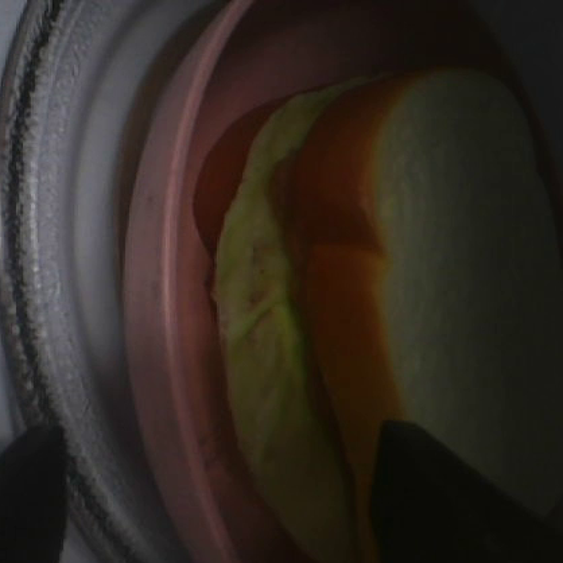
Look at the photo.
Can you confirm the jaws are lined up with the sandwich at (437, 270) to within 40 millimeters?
no
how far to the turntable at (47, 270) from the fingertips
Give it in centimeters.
6.1 centimeters
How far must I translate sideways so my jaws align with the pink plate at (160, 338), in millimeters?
11 millimeters to the left
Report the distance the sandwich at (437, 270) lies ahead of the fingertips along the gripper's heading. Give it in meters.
0.053 meters
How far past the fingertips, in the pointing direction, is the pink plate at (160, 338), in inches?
0.6 inches
